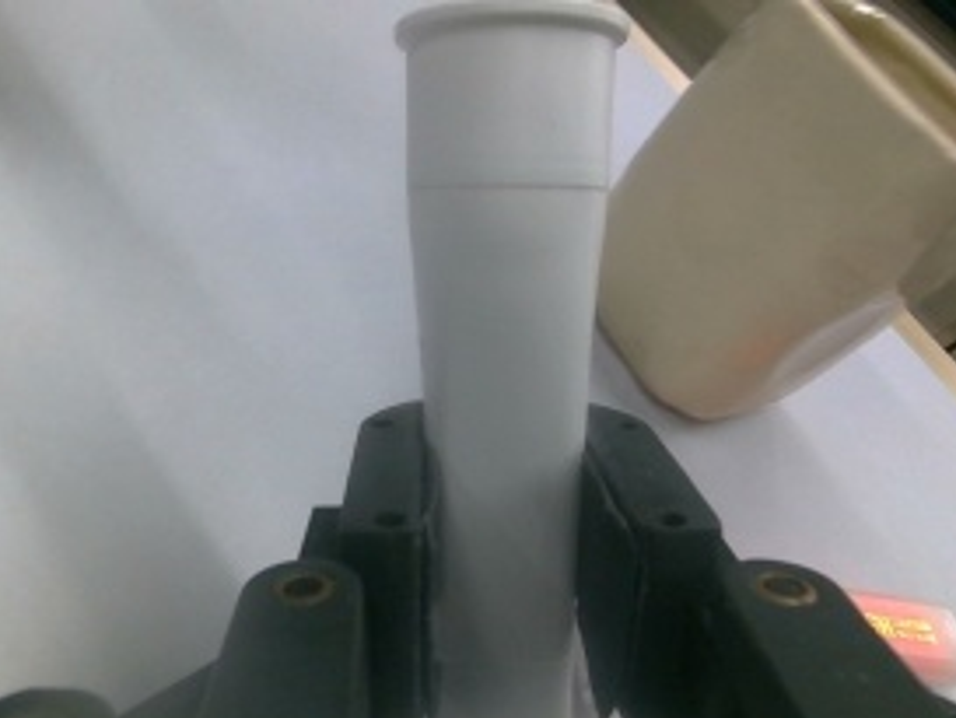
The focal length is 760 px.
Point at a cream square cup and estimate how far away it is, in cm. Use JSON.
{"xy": [796, 211], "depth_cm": 19.5}
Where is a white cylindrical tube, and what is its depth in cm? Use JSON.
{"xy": [509, 299], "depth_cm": 8.3}
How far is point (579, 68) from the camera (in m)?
0.08
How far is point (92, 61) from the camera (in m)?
0.23
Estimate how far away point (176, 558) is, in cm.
15.0
